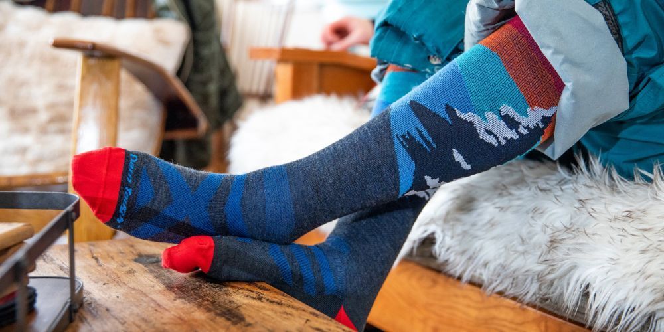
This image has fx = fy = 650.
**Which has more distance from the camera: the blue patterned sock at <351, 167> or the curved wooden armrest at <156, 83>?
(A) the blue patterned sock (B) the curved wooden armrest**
(B)

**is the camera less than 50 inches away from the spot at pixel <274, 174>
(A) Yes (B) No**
(A)

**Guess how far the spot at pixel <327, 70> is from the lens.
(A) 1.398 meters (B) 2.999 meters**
(A)

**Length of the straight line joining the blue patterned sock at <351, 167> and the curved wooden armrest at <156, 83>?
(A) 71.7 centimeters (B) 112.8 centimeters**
(A)

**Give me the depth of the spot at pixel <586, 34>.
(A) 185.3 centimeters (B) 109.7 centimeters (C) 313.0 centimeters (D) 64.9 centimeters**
(D)

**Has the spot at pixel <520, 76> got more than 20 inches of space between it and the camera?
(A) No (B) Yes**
(B)

